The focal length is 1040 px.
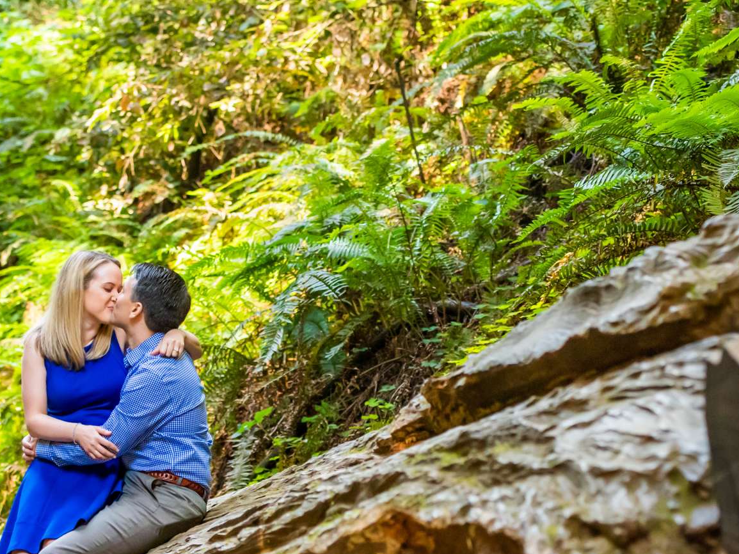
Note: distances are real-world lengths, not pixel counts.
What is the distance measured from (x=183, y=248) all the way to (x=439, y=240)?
2.72 metres

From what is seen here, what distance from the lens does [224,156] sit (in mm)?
10327

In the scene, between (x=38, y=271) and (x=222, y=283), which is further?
(x=38, y=271)

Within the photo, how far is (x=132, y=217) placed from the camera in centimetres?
1060

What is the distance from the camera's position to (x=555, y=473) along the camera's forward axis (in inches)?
97.1

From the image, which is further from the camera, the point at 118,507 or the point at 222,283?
the point at 222,283

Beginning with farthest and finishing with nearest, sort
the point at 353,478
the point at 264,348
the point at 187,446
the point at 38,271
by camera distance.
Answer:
1. the point at 38,271
2. the point at 264,348
3. the point at 187,446
4. the point at 353,478

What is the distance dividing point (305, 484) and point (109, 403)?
1.66 meters

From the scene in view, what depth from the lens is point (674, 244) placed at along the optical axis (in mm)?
2913

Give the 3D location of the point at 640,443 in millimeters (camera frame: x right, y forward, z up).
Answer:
(628, 2359, -385)

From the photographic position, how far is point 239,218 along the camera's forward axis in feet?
26.3

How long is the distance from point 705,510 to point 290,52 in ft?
24.5

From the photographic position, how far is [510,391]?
10.4 feet

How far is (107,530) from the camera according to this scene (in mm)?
4692

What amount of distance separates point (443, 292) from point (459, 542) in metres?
3.34

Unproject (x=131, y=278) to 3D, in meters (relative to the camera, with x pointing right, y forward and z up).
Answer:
(-1.14, 5.17, -0.01)

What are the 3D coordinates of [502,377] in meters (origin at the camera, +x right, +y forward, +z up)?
(0.41, 3.19, -0.31)

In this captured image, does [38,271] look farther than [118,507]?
Yes

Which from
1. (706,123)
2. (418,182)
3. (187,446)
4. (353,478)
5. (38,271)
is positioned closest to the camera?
(353,478)

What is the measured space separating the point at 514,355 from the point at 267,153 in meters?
5.78

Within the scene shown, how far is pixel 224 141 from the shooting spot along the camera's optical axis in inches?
381

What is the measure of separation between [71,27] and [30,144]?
1.82 m

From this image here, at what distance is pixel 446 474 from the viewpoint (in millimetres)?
2817
